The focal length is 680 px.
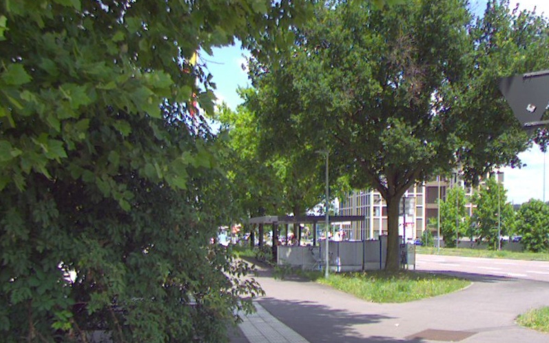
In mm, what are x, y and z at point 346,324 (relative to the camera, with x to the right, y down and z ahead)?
(1317, 2733, 12538)

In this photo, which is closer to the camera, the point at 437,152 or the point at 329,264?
the point at 437,152

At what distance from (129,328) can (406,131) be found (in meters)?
17.6

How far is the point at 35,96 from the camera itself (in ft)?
13.8

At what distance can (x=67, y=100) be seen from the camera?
13.6 feet

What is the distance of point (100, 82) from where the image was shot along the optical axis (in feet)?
14.7

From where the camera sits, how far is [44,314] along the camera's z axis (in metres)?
5.47

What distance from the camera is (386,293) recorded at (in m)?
18.5

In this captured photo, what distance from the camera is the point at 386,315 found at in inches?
552

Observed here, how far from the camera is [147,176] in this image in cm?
518

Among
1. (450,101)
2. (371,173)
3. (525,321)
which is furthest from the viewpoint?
(371,173)

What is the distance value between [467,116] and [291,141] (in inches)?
311

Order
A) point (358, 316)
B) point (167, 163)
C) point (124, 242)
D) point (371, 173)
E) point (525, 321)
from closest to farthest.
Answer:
point (167, 163), point (124, 242), point (525, 321), point (358, 316), point (371, 173)

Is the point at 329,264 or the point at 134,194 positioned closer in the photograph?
the point at 134,194

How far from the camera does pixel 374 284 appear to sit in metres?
21.9

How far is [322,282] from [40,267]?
19452 millimetres

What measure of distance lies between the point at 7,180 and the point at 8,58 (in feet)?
2.70

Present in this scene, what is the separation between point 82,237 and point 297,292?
15045 millimetres

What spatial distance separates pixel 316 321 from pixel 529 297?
7693 millimetres

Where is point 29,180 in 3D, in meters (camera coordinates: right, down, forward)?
(-2.04, 0.08, 5.63)

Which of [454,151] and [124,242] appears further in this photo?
[454,151]

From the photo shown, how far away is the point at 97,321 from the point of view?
20.9 feet

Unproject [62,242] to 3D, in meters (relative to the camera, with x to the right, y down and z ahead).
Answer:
(-1.59, 0.51, 5.03)
